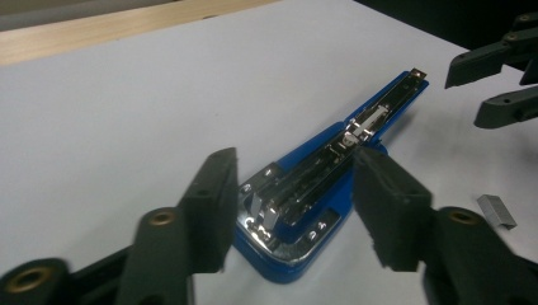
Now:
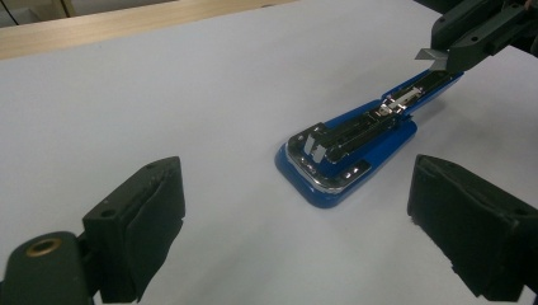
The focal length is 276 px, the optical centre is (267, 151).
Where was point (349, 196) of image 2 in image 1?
[316, 260]
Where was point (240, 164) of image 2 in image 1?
hidden
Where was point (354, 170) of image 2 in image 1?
[320, 227]
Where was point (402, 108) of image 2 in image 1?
[370, 134]
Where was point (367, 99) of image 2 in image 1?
[328, 121]
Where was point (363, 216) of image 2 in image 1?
[337, 285]
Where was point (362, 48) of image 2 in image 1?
[317, 60]
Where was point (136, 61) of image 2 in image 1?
[29, 97]
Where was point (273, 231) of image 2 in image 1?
out of view
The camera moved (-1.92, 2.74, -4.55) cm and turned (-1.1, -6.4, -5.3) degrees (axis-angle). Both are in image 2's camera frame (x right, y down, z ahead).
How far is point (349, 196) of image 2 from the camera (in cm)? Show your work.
Same point in image 1: (316, 260)
Lens distortion: small
Corrected for the turn = (316, 260) rotated by (1.1, 6.4, 5.3) degrees = (338, 262)
Shift in y = 262 - 196 = 66 px
Pixels from centre = 262 - 151 = 111 px
Depth = (focal length * move down - pixels from centre * move ahead) / shift = (276 * 2.74 - 111 * (-4.55)) / 66 = (756.24 - (-505.05)) / 66 = 1261.29 / 66 = 19.1 cm
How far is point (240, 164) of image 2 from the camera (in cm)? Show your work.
Same point in image 1: hidden, so can't triangulate
Depth ~ 19.8 cm
